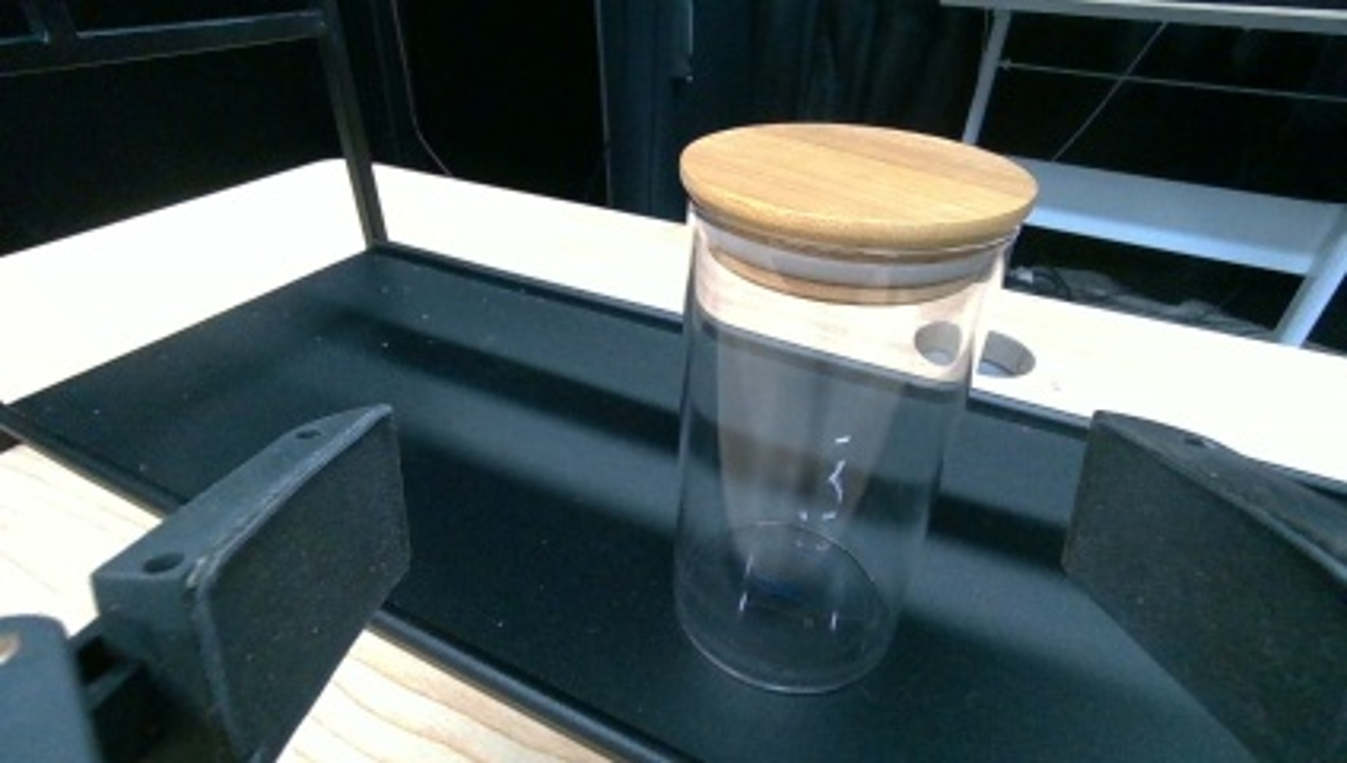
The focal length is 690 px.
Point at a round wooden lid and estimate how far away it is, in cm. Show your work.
Pixel: (833, 185)
Edge pixels: (680, 169), (1027, 207)
Size in the image = sqrt((1027 - 680)^2 + (207 - 169)^2) = 349 px
Real size ≈ 6.2 cm
Distance = focal length * real size / size in the image = 690 * 6.2 / 349 = 12.3 cm
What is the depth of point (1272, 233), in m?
1.526
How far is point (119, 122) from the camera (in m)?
1.065
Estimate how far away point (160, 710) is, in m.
0.057
